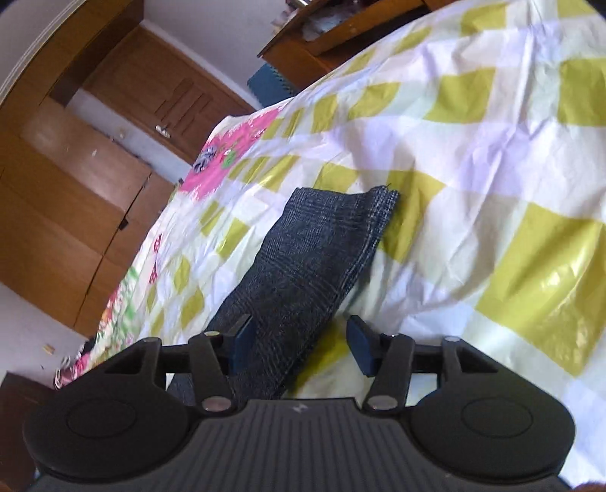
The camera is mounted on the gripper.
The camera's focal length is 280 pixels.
What is the range offset of the point at (292, 357) behind the point at (375, 407)? [m]

approx. 0.10 m

What is the range offset of the point at (157, 165) behind the point at (101, 252)? [m]

approx. 0.50 m

What is the range offset of the point at (157, 108) behind the point at (101, 140)? [m]

approx. 0.53 m

